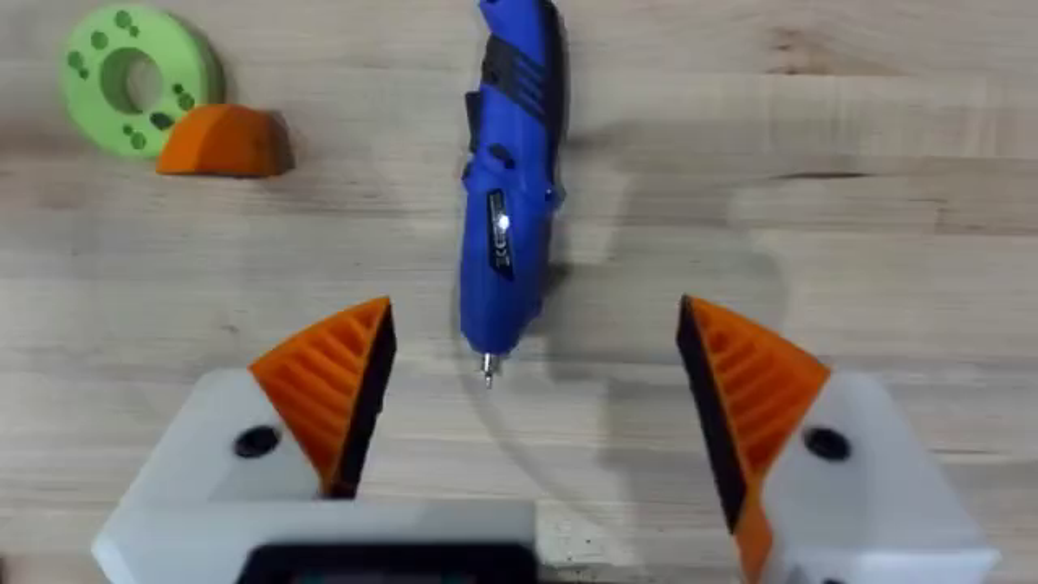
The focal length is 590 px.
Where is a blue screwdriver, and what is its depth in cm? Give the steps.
Position in the image: (516, 104)
Opposite edges: (467, 191), (561, 195)
Size in the image = √((561 - 467)² + (195 - 191)²) = 94 px
Real size ≈ 5.4 cm
Distance = focal length · real size / size in the image = 590 · 5.4 / 94 = 33.9 cm
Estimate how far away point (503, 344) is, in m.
0.343
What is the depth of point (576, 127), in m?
0.360
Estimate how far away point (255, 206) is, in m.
0.377
